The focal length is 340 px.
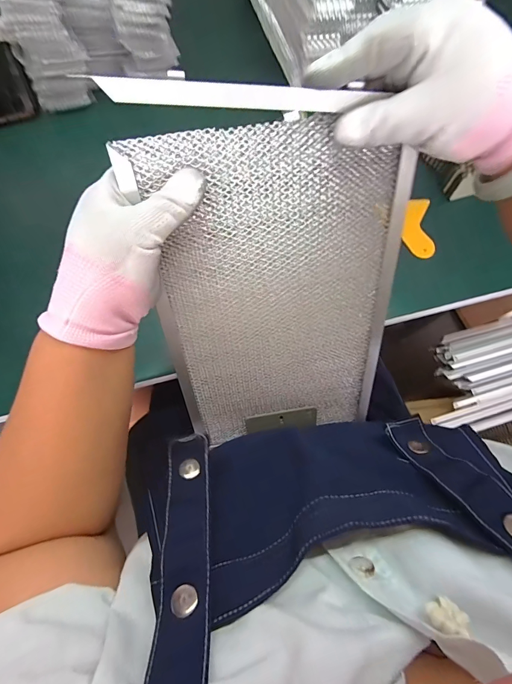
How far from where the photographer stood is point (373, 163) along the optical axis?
0.250 meters

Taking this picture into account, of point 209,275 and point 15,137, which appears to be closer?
point 209,275

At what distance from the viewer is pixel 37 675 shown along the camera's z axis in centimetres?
15.2

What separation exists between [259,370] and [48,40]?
0.518 metres

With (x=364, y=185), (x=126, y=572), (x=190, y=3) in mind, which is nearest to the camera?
(x=126, y=572)

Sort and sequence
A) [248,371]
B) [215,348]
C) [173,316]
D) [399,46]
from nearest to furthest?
1. [399,46]
2. [173,316]
3. [215,348]
4. [248,371]

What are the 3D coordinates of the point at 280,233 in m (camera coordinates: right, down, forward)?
(0.019, -0.083, 0.264)

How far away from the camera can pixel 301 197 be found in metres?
0.253

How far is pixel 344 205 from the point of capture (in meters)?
0.263

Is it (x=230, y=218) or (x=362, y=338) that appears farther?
(x=362, y=338)

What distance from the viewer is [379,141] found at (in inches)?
8.72

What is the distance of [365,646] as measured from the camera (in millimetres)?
146

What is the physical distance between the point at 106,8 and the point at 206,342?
0.511 meters

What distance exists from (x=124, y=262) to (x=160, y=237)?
2.8cm

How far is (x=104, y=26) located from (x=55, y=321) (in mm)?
524

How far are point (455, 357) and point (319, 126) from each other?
52.2 centimetres

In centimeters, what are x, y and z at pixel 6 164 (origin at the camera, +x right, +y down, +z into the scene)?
(-40.6, -28.8, 54.5)

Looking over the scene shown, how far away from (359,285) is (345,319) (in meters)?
0.037

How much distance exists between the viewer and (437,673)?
0.145m

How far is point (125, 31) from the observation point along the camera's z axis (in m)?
0.466

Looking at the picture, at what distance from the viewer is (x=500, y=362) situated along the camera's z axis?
22.20 inches

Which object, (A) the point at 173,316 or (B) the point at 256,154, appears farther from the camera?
(A) the point at 173,316

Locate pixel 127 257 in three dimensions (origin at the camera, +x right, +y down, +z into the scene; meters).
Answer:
(-0.079, -0.051, 0.206)
